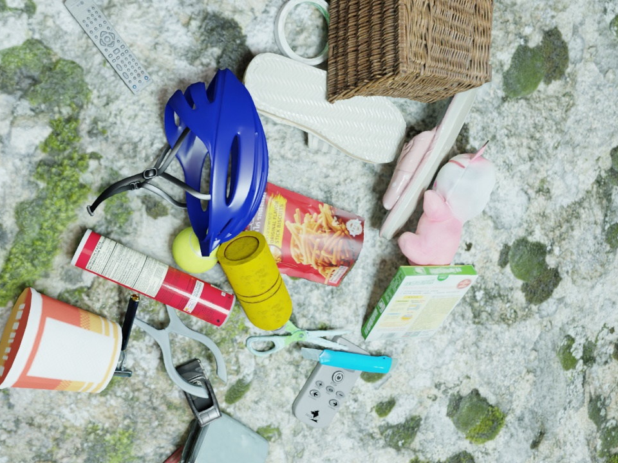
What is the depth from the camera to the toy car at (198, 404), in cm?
85.8
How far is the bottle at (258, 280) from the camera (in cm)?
83.7
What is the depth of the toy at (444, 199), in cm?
92.4
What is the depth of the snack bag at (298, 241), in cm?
87.8
